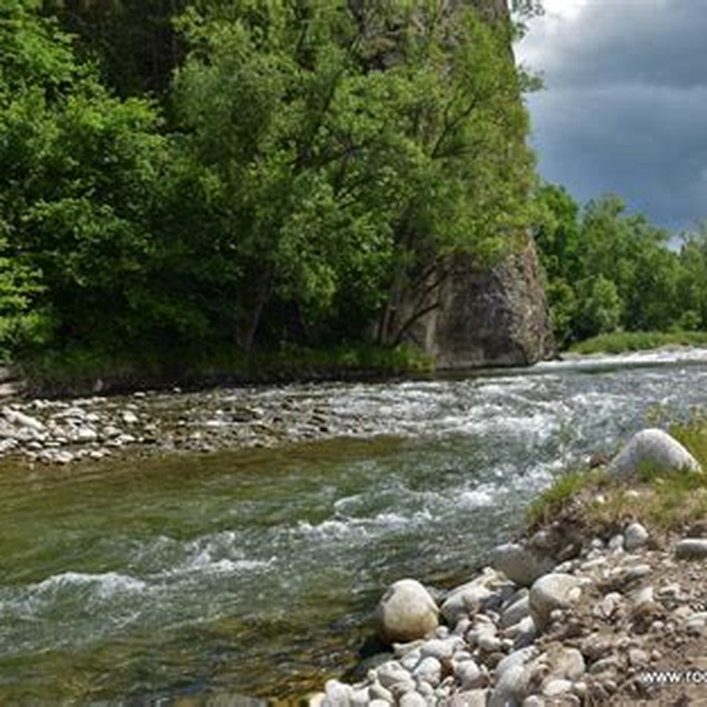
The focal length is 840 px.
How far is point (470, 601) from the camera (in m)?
5.469
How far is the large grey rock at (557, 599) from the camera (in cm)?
443.0
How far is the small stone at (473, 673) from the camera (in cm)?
427.7
